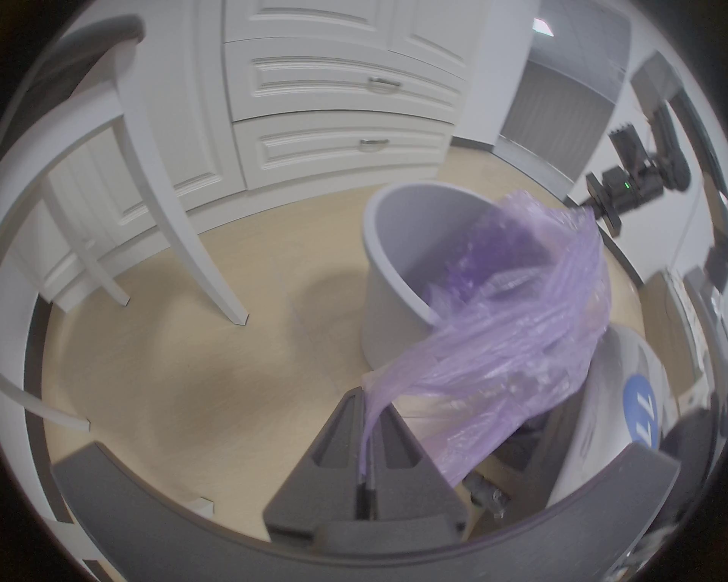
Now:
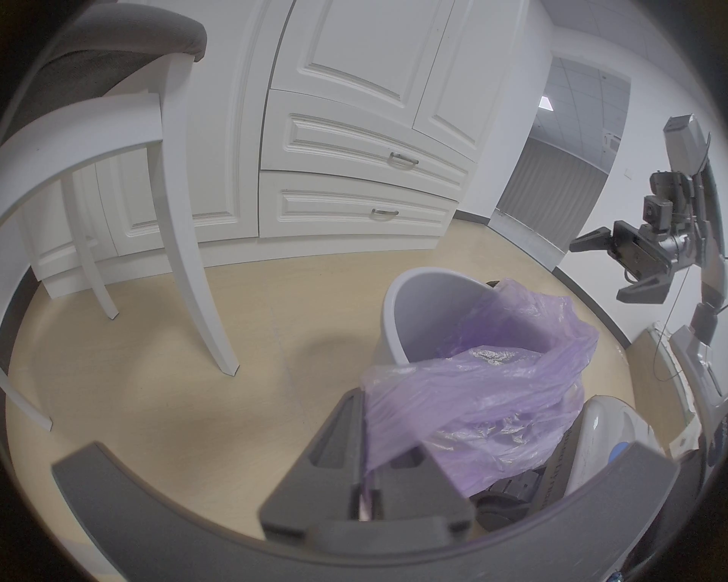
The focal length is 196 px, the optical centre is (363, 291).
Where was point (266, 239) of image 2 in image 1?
[255, 190]
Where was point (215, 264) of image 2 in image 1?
[210, 228]
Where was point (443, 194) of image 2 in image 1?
[435, 117]
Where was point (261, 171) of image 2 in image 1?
[233, 123]
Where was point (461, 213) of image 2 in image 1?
[461, 140]
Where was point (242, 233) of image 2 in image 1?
[229, 190]
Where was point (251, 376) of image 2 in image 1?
[260, 322]
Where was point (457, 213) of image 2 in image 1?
[456, 139]
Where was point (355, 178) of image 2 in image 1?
[334, 110]
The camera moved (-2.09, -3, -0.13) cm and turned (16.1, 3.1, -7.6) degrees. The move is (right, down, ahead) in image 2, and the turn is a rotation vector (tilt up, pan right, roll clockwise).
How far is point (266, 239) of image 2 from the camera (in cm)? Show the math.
Same point in image 1: (255, 190)
Lens distortion: too large to triangulate
Estimated depth ≈ 51.1 cm
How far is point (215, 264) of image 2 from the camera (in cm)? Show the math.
Same point in image 1: (210, 228)
Lens distortion: too large to triangulate
Estimated depth ≈ 47.5 cm
